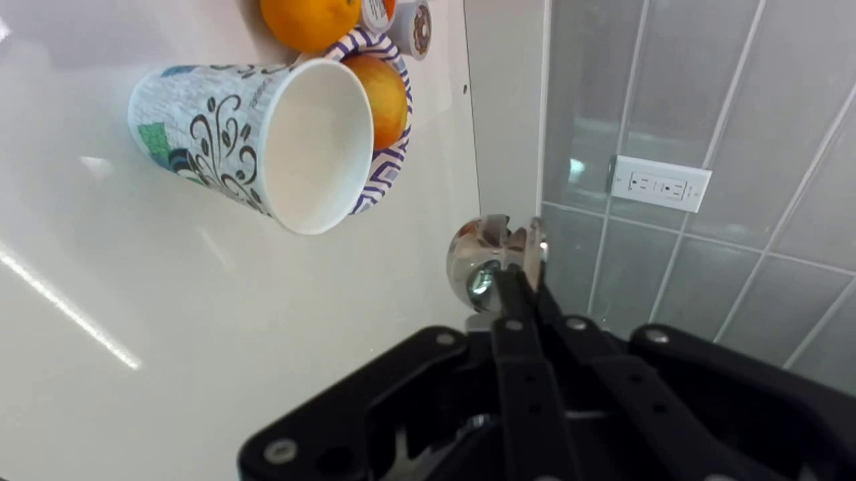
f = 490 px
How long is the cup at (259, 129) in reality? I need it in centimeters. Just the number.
12.2
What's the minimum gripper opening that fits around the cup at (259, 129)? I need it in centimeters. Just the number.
6.9
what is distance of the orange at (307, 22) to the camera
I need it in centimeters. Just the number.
31.0
